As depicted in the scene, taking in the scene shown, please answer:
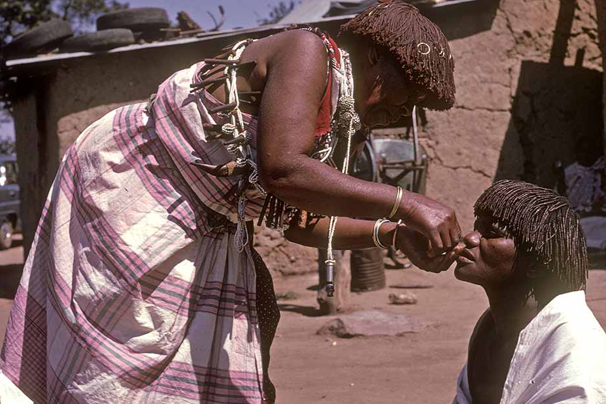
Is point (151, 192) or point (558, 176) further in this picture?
point (558, 176)

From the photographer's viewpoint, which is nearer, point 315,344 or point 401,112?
point 401,112

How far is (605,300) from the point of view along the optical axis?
6117 mm

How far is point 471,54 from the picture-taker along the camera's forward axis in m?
8.96

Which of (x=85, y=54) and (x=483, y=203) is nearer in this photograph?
(x=483, y=203)

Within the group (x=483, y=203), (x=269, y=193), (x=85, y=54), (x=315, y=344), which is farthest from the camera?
(x=85, y=54)

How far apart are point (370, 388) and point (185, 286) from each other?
273cm

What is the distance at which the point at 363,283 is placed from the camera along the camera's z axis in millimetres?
8132

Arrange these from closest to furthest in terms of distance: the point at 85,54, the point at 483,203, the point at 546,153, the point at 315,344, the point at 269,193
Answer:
the point at 269,193 < the point at 483,203 < the point at 315,344 < the point at 85,54 < the point at 546,153

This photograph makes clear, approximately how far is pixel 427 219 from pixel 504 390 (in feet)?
2.17

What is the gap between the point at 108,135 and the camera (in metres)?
2.06

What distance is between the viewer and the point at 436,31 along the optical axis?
1.92 meters

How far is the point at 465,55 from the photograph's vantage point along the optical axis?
8968 mm

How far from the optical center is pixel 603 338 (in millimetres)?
1948

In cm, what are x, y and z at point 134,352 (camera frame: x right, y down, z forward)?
(-45, 40, 192)

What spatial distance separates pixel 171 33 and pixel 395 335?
4.92m

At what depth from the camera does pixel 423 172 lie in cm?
892

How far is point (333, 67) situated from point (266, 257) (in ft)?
23.0

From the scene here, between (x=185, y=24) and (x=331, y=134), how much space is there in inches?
294

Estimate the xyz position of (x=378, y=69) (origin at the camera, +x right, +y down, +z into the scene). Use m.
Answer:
(0.21, -0.36, 1.94)

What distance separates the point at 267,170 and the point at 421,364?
11.4 feet

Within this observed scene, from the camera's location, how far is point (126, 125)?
2.05m

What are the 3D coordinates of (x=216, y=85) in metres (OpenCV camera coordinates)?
(-0.24, -0.32, 1.96)
